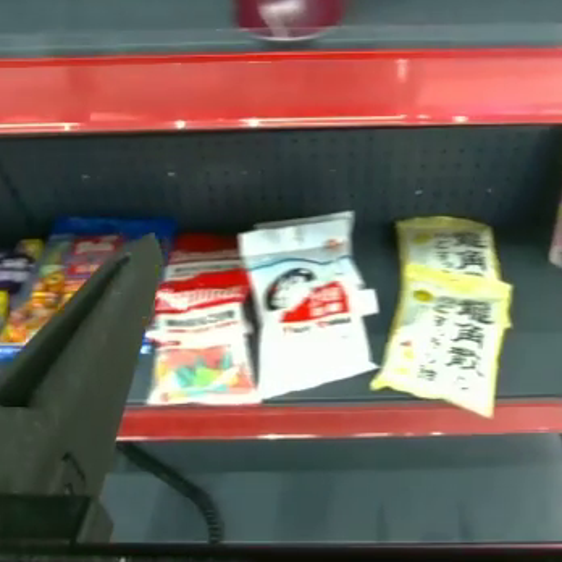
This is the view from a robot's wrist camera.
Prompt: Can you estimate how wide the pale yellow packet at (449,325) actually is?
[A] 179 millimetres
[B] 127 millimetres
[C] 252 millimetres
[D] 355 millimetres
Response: B

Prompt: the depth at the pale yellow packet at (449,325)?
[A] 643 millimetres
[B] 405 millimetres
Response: A

